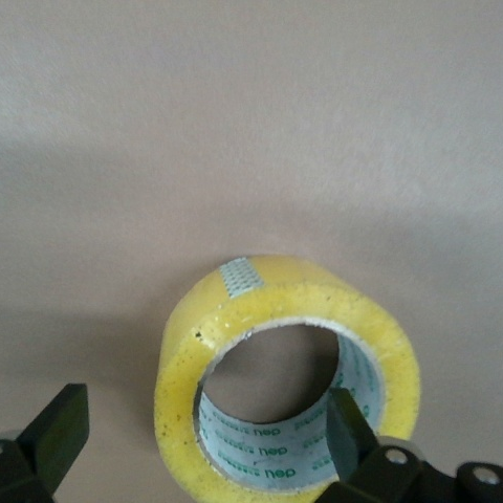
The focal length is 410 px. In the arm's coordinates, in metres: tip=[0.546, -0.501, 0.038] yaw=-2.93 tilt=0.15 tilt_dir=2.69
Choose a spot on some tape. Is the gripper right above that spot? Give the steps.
Tape: pixel (224, 458)
Going straight down, the gripper lands at: (208, 409)
Gap right in the picture ~ 0.006 m
Gap up in the picture ~ -0.028 m
Picture right, in the arm's axes = (cos(yaw), sin(yaw)) = (cos(-2.93), sin(-2.93)) = (-0.978, -0.210)
Picture up, in the arm's axes = (-sin(yaw), cos(yaw)) = (0.210, -0.978)
Move = gap right * picture right + gap up * picture up = 0.006 * (-0.978, -0.210) + (-0.028) * (0.210, -0.978) = (-0.012, 0.026) m
Target = tip + move = (0.546, -0.501) + (-0.012, 0.026) = (0.534, -0.475) m
Length of the move = sqrt((-0.012)**2 + 0.026**2) = 0.029 m
Lined up (within 0.02 m)? 0.029 >= 0.02, so no
